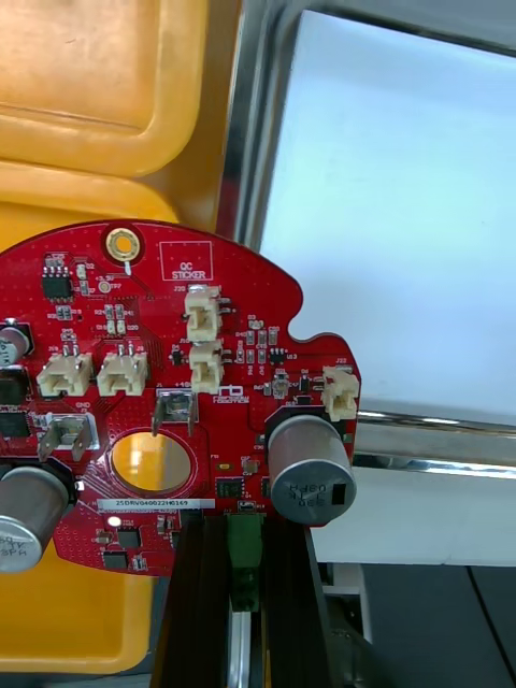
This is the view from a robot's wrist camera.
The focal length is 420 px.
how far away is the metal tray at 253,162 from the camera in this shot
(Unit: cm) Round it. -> 21 centimeters
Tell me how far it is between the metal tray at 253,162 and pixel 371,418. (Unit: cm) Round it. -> 18 centimeters
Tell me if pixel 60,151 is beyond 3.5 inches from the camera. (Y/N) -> Y
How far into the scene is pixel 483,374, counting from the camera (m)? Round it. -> 0.28 meters
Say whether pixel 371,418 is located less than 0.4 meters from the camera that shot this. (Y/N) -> Y
